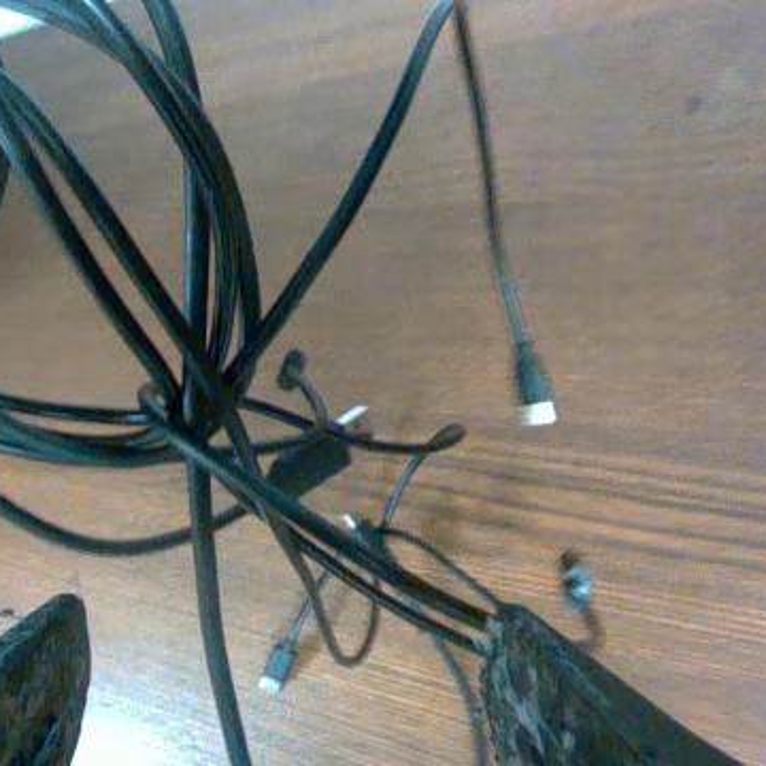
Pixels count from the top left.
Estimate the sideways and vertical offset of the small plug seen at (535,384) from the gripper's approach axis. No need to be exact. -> The gripper should go 11 cm to the right and 6 cm down.
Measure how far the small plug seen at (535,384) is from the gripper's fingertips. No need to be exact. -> 25 cm away.
